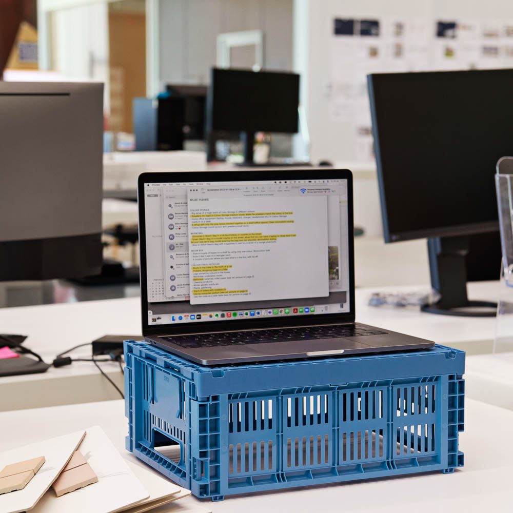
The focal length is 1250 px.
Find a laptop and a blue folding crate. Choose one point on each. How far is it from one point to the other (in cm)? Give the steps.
Laptop: at (253, 267), depth ≈ 172.8 cm
Blue folding crate: at (294, 417), depth ≈ 152.8 cm
Difference across the image ≈ 18.9 cm
Depth difference = 172.8 - 152.8 = 20.0 cm
Distance = √(difference across the image² + depth difference²) = √(18.9² + 20.0²) = 27.5 cm
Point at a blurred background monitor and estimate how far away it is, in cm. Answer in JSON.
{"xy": [444, 172], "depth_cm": 243.2}
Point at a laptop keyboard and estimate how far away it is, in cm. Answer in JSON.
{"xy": [270, 336], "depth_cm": 166.8}
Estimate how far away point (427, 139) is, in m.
2.41
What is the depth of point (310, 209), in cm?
174.9
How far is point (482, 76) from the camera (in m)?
2.48
